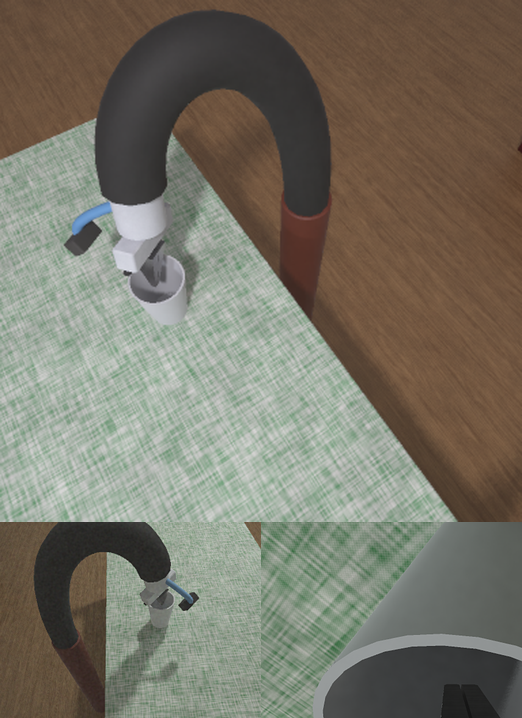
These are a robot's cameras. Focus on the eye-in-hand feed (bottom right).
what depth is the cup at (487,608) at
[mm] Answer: Around 76 millimeters.
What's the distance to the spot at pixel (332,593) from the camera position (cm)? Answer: Around 20.8 centimeters.
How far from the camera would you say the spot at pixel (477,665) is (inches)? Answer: Around 6.2 inches.
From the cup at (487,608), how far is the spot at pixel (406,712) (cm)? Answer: Around 7.2 centimeters.
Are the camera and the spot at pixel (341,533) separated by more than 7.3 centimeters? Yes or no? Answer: Yes.
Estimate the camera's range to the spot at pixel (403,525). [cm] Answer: Around 17.0 centimeters.
